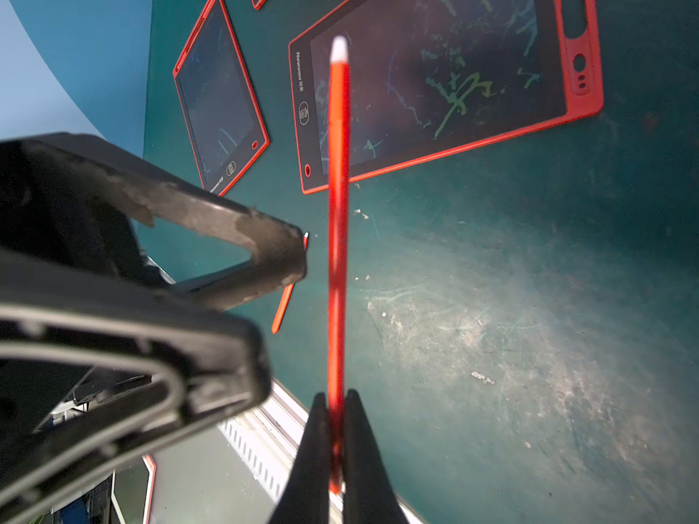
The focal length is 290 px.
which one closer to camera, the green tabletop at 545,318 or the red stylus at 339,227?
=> It's the red stylus.
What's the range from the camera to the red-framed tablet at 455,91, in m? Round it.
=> The red-framed tablet at 455,91 sits about 0.20 meters away.
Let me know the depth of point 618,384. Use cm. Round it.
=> It's about 17 centimeters away.
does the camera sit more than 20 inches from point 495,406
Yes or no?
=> No
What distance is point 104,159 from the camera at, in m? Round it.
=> I'd say 0.08 meters.
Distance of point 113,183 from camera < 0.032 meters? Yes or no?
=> No
